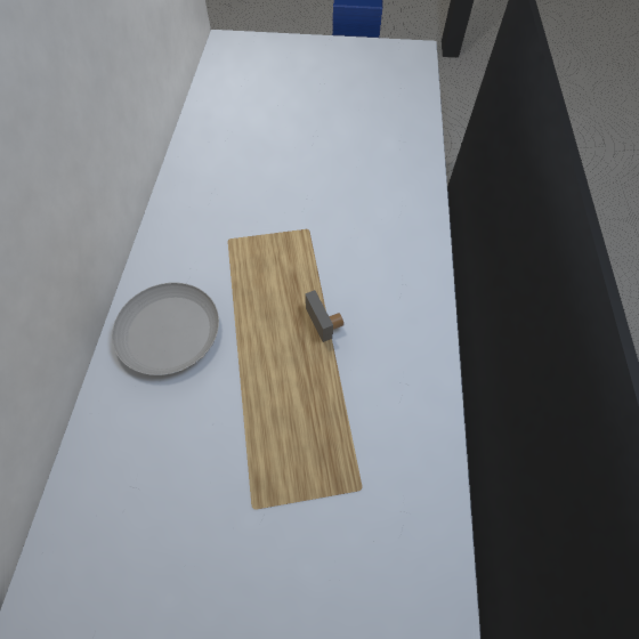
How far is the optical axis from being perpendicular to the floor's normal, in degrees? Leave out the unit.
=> 60
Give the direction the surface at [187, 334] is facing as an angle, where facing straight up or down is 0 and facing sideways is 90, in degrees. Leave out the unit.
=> 0
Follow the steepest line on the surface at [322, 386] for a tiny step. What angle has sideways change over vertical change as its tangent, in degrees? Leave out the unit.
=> 90
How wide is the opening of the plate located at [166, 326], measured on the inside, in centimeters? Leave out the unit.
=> 23
